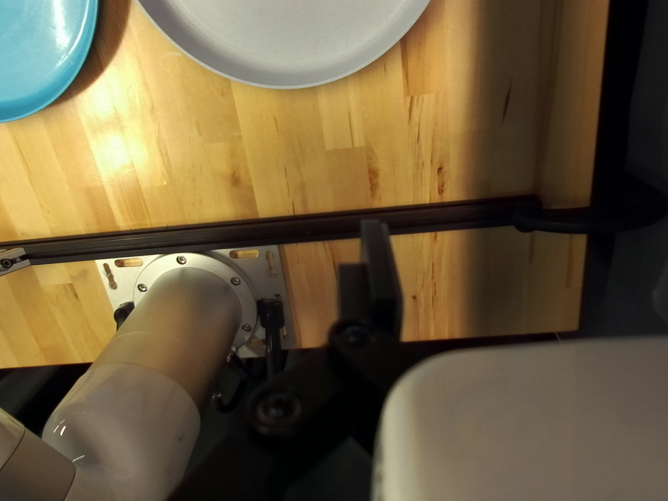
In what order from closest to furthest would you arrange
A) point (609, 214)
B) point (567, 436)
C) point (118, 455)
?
point (567, 436) < point (118, 455) < point (609, 214)

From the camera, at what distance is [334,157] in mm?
430

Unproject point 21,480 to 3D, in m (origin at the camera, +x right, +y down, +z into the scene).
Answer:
(-0.152, 0.112, 0.236)

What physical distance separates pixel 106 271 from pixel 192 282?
0.363 feet

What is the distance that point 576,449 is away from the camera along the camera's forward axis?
0.209 feet

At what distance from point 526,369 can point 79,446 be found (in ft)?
0.980

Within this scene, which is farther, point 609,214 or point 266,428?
point 609,214

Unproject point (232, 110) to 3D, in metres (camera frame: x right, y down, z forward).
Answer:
(-0.087, -0.120, 0.418)

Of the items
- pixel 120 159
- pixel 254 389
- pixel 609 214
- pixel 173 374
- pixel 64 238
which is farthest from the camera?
pixel 254 389

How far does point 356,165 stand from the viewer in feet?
1.422

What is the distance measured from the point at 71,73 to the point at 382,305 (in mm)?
393

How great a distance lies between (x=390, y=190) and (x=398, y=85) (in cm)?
9.1

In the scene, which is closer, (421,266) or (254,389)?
(421,266)

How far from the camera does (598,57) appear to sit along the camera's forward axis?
383 millimetres

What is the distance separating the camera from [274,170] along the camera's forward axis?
1.443 ft

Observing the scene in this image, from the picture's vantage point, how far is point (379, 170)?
0.434 metres

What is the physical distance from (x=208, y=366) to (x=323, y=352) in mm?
306

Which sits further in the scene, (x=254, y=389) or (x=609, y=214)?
(x=254, y=389)

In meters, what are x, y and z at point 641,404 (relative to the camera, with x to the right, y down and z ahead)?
(0.043, 0.021, 0.069)

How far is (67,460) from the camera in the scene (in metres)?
0.262

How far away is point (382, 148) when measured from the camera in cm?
42.5

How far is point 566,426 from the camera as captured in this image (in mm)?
67

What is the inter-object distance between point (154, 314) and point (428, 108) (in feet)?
0.921
